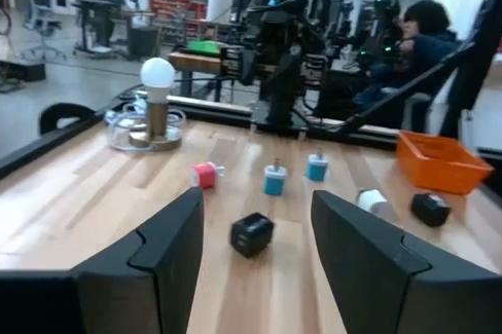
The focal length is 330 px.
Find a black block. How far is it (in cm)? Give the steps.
Position in the image: (429, 209)
Opposite edges: (420, 218), (440, 198)
Apparent size = √((440 - 420)² + (218 - 198)²) = 28 px
Physical size ≈ 4.1 cm
Depth = focal length · physical size / apparent size = 330 · 4.1 / 28 = 48.3 cm
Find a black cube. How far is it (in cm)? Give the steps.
Position in the image: (251, 234)
Opposite edges: (235, 249), (266, 218)
Apparent size = √((266 - 235)² + (249 - 218)²) = 44 px
Physical size ≈ 5.1 cm
Depth = focal length · physical size / apparent size = 330 · 5.1 / 44 = 38.2 cm
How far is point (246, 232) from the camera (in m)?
0.37
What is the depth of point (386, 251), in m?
0.07
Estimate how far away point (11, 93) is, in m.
3.30
